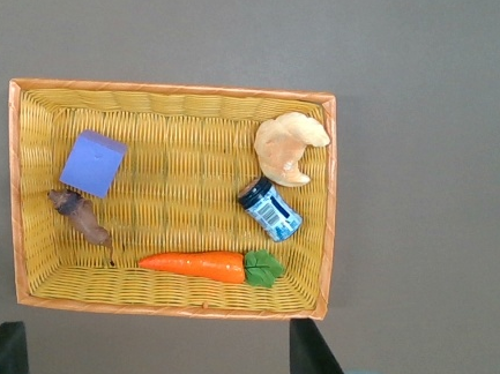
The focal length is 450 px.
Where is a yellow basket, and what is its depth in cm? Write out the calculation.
Pixel: (188, 135)
Edges: (12, 193), (334, 207)
Size in the image = sqrt((334 - 12)**2 + (207 - 193)**2) = 322 px
Actual size ~ 38.7 cm
Distance = focal length * actual size / size in the image = 450 * 38.7 / 322 = 54.1 cm
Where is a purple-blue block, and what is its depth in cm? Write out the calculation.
Pixel: (96, 156)
Edges: (82, 190), (104, 136)
Size in the image = sqrt((104 - 82)**2 + (190 - 136)**2) = 58 px
Actual size ~ 7.0 cm
Distance = focal length * actual size / size in the image = 450 * 7.0 / 58 = 54.3 cm
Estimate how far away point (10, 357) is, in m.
0.14
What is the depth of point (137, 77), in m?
0.59
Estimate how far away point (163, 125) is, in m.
0.58
